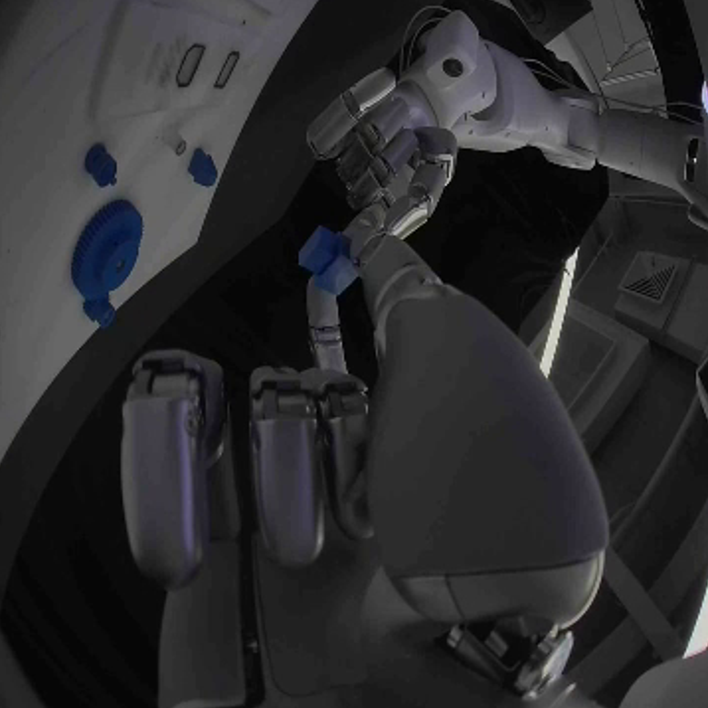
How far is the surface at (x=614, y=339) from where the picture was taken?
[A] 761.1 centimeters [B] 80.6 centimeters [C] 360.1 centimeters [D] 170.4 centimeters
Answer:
[D]
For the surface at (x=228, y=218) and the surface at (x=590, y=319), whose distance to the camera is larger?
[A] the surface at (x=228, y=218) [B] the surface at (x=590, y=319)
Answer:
[B]
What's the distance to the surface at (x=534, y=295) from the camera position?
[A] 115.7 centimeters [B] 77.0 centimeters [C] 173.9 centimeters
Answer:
[A]
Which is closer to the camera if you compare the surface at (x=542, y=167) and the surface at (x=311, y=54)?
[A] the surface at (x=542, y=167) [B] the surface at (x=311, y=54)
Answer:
[B]
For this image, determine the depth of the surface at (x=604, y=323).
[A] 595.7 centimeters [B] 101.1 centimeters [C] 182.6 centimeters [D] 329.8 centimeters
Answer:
[C]
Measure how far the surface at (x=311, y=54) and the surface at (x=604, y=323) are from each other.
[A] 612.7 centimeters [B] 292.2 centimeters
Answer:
[B]
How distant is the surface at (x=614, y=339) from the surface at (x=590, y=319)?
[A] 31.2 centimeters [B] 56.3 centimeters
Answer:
[A]
